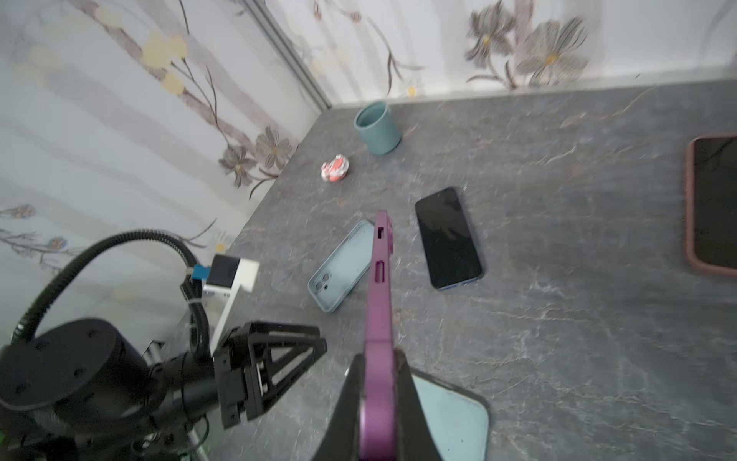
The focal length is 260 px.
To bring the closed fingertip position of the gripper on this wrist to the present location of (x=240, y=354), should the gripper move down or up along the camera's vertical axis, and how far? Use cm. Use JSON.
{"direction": "down", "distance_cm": 7.4}

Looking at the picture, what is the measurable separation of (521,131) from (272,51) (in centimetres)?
64.1

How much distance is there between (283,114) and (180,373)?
65.7 centimetres

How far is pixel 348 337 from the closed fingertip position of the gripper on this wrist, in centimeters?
30.9

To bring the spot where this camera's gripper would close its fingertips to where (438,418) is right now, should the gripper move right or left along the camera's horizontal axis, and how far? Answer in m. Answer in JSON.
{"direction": "right", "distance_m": 0.066}

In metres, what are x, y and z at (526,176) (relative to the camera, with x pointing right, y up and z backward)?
(0.212, 0.060, -0.373)

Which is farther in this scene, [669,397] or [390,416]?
[669,397]

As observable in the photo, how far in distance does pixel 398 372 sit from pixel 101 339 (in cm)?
24.8

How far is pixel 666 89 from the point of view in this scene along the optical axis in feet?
1.12

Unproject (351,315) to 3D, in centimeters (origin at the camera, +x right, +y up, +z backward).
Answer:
(-4.1, -13.5, -39.7)

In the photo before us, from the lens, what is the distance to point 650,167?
0.30 m

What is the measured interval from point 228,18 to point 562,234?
0.78 meters

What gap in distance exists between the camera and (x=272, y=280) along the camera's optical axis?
518 millimetres

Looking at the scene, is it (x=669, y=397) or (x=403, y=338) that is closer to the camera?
(x=669, y=397)

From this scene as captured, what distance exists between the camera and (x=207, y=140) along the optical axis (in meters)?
0.62

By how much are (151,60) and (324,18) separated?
14.20 inches

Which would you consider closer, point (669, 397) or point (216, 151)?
point (669, 397)

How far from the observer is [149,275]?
0.58 metres

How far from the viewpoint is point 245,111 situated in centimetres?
66.6

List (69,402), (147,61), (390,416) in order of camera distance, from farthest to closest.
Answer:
(147,61) > (69,402) > (390,416)

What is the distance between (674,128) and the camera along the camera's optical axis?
314 mm

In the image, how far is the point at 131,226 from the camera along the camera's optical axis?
0.54 m

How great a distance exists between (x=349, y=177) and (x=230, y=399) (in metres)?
0.41

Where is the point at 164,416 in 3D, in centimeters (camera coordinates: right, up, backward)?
(-19.1, -16.4, -23.2)

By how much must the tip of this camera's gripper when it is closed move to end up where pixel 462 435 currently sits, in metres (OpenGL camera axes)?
(0.087, -0.155, -0.172)

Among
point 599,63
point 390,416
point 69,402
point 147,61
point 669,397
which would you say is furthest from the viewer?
point 147,61

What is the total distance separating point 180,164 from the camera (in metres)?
0.59
